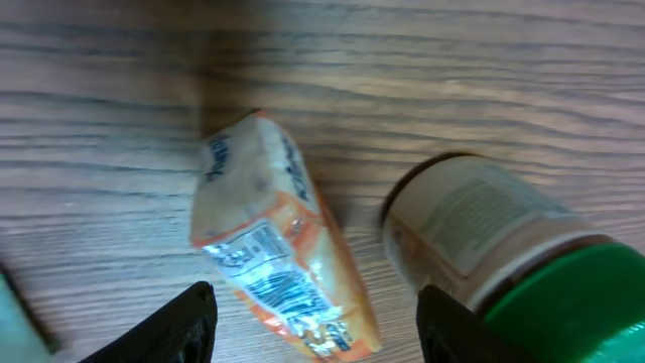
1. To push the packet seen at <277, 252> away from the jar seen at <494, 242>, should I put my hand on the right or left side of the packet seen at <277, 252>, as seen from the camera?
right
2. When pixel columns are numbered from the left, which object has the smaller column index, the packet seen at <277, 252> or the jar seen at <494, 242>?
the packet
